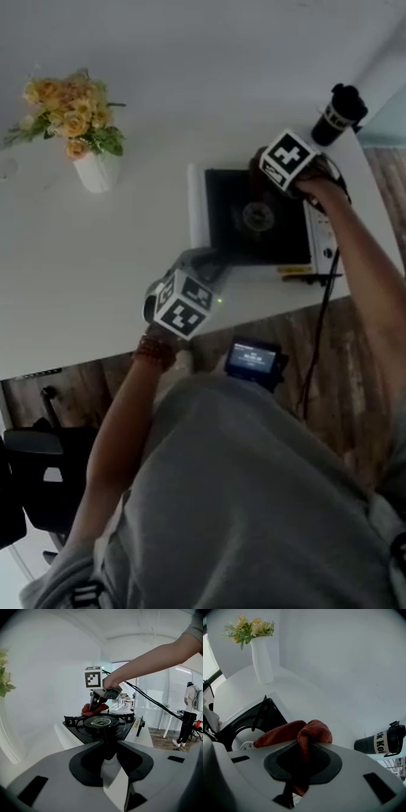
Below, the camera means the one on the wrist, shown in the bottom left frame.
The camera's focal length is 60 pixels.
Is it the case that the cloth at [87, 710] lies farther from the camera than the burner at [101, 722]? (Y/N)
Y.

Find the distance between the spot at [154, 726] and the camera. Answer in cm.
~191.2 cm.

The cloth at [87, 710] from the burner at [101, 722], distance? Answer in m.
~0.112 m.

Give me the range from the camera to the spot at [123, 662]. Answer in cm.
~184.6 cm.

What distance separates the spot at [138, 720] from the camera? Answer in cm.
~22.0 cm.

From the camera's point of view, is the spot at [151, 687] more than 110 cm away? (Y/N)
Y.

